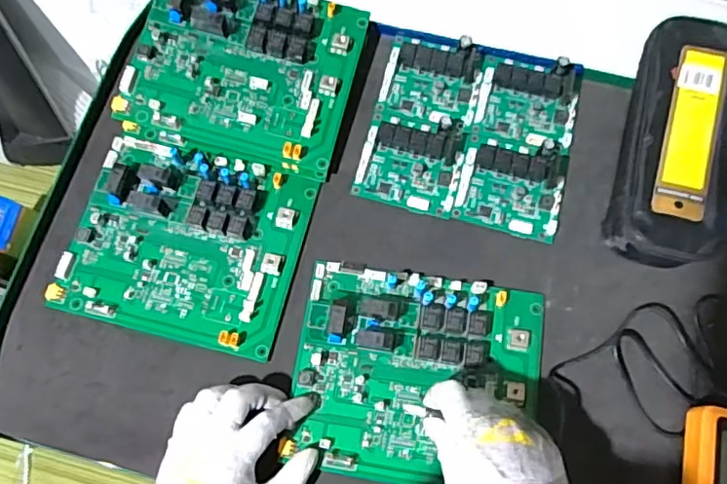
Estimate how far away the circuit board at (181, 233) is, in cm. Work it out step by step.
Endpoints: (81, 213), (294, 274)
Actual size ≈ 19.7 cm
Size in pixels = √((294 − 81)² + (274 − 213)²) = 222 px
Focal length ≈ 570 px
Depth = focal length × actual size / size in pixels = 570 × 19.7 / 222 = 50.6 cm
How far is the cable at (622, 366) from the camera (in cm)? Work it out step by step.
Endpoints: (547, 373), (712, 373)
Actual size ≈ 13.9 cm
Size in pixels = 712 − 547 = 165 px
Depth = focal length × actual size / size in pixels = 570 × 13.9 / 165 = 48.0 cm
